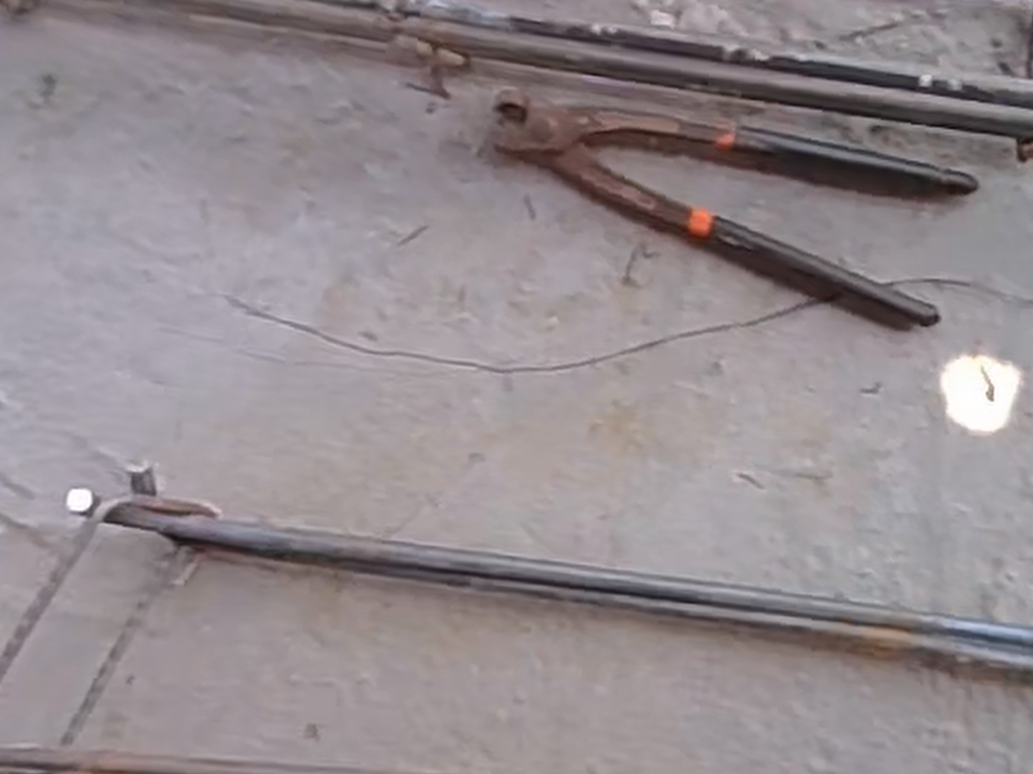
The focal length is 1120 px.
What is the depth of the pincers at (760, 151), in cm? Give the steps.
Opposite edges: (505, 93), (940, 200)
Physical size ≈ 20.6 cm
Size in pixels = √((940 − 505)² + (200 − 93)²) = 448 px
Depth = focal length × physical size ÷ size in pixels = 1120 × 20.6 ÷ 448 = 51.5 cm
